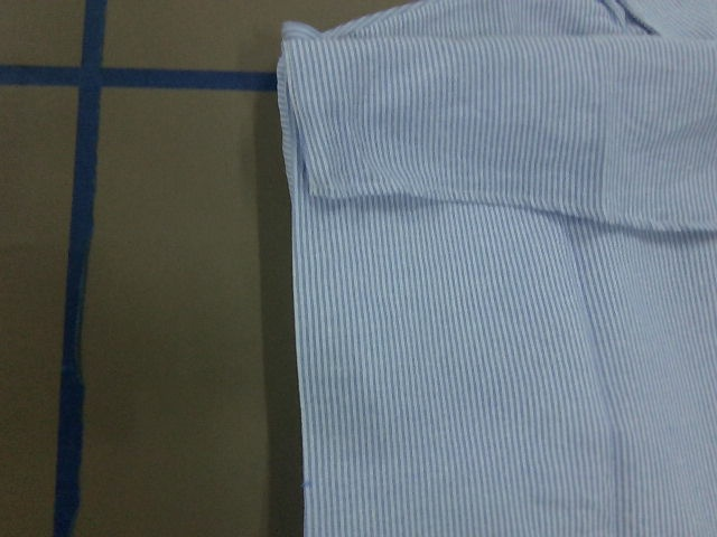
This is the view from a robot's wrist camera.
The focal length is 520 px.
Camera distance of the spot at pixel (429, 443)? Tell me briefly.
20.8 cm, roughly.
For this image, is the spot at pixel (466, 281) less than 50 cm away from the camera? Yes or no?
yes
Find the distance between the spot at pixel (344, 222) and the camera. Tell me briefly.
22.1 cm from the camera.
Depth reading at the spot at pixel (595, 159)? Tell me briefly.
Looks like 23.2 cm.
